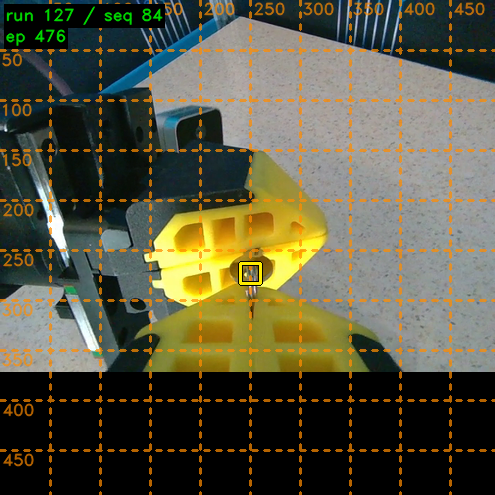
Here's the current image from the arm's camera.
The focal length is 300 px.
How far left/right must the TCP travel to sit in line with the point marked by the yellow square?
1 mm to the left.
